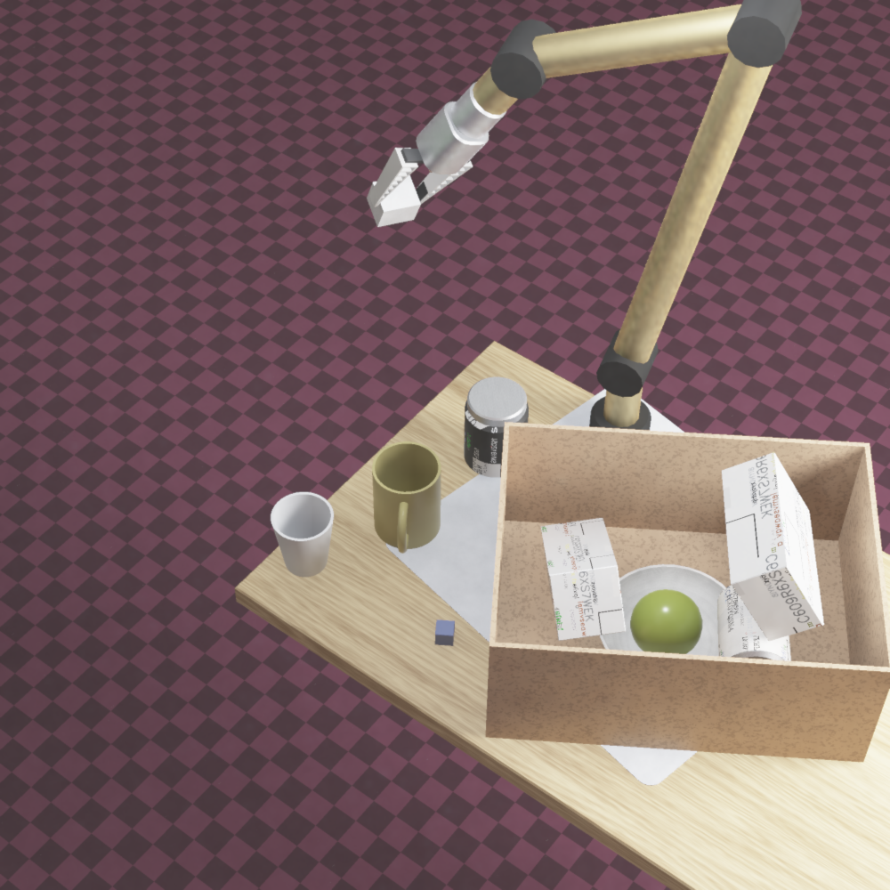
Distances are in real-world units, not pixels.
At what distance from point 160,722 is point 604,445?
1.119 metres

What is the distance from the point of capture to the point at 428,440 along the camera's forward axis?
84.24 inches

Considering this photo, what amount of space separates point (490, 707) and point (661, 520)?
0.349 m

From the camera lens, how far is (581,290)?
340.9cm

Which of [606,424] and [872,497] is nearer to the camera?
[872,497]

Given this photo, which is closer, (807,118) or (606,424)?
(606,424)

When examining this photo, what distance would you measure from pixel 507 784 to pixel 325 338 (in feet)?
3.328

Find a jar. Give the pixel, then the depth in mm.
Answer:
[489,422], 2023 mm

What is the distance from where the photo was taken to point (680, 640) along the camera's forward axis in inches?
73.58

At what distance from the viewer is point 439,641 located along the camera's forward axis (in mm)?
1934

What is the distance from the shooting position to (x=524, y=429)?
6.328 ft

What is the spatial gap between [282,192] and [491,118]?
5.885 ft

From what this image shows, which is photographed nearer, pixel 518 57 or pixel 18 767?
pixel 518 57

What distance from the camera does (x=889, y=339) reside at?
3.325 metres

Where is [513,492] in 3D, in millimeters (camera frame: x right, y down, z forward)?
(78, 55, 2012)

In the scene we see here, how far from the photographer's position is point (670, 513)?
2019 mm

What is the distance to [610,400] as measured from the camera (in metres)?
2.083

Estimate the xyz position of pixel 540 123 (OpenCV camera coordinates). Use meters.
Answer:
(0.205, -0.691, 3.749)

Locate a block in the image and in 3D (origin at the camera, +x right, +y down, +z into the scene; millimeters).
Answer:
(396, 205), at (-55, -273, 1988)
